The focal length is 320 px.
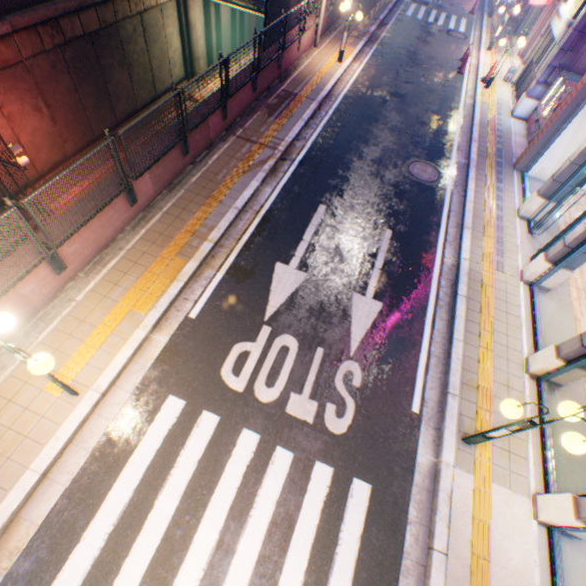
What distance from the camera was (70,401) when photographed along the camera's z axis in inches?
222

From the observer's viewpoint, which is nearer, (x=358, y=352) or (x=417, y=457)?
(x=417, y=457)

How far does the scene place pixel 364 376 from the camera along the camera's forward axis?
6.88 m

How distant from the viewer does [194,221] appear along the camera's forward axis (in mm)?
8398

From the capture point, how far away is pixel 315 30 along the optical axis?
50.2 ft

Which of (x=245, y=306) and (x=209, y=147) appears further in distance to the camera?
(x=209, y=147)

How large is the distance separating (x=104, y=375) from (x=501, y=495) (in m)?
7.57

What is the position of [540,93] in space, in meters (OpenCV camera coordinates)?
(10.56, -8.51, 13.64)

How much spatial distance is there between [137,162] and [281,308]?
5.07 metres

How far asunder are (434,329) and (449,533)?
13.3 feet

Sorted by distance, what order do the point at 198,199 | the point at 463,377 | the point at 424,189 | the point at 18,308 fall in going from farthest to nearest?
the point at 424,189 > the point at 198,199 > the point at 463,377 > the point at 18,308

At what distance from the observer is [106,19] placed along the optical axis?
54.3 ft

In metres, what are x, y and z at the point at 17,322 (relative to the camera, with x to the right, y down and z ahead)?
(-5.22, 0.57, 6.04)

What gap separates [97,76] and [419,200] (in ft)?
60.4

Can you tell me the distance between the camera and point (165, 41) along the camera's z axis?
20.9 m

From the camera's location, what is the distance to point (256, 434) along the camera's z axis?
5.94 m

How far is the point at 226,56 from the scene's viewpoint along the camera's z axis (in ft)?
87.2

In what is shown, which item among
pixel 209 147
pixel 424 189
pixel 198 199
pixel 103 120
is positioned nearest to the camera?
pixel 198 199

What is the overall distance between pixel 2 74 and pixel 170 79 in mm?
11639

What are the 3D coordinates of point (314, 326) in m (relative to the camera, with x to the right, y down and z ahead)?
(0.51, 0.78, 7.39)

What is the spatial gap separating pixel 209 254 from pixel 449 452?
6.75 metres

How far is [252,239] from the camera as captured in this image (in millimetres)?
8626

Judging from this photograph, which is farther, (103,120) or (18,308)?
(103,120)
